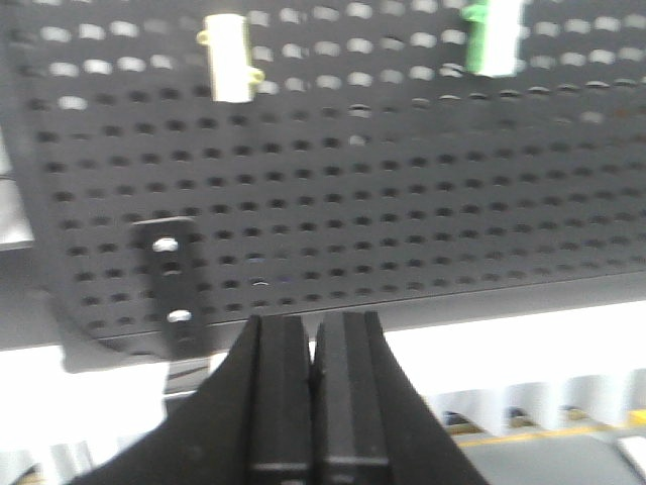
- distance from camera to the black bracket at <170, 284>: 28.7 cm.
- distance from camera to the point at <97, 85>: 24.6 cm.
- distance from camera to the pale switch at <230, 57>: 23.6 cm.
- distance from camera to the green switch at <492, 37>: 24.1 cm.
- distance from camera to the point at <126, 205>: 27.0 cm.
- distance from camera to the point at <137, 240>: 27.8 cm.
